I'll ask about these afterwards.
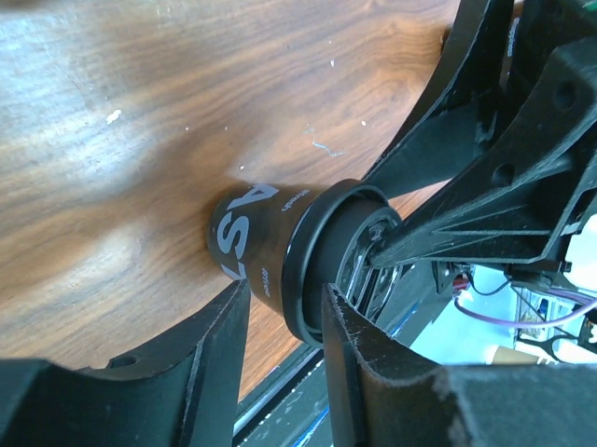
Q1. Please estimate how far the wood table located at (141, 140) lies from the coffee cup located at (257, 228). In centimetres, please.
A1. 8.1 centimetres

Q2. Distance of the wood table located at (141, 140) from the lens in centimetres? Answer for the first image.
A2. 19.6 centimetres

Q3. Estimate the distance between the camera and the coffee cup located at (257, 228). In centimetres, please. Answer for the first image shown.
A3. 18.6 centimetres

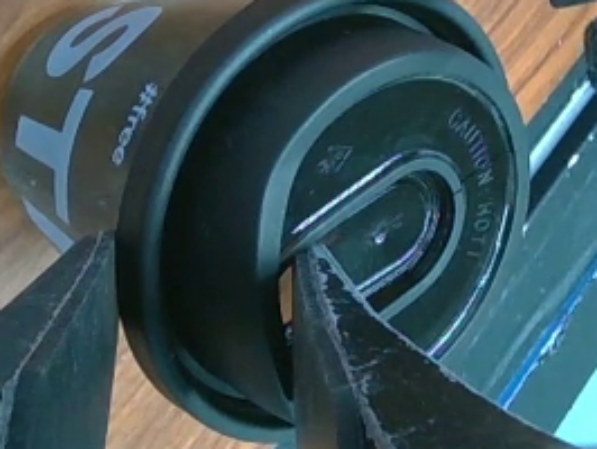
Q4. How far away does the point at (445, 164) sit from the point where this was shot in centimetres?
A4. 15.7 centimetres

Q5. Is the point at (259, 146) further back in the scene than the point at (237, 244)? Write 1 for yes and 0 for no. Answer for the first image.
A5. 1

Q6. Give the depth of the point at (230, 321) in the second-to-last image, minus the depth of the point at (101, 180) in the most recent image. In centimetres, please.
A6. -6.1 centimetres

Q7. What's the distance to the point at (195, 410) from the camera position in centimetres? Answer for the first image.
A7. 6.9 centimetres

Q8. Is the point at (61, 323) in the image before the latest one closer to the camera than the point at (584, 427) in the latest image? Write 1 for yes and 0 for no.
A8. 1

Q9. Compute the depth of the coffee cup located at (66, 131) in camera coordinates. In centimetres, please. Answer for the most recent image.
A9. 17.7 centimetres

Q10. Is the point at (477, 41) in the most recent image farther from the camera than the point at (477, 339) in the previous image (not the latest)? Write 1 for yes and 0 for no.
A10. 0

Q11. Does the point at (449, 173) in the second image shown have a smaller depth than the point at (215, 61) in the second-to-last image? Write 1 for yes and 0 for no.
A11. 1

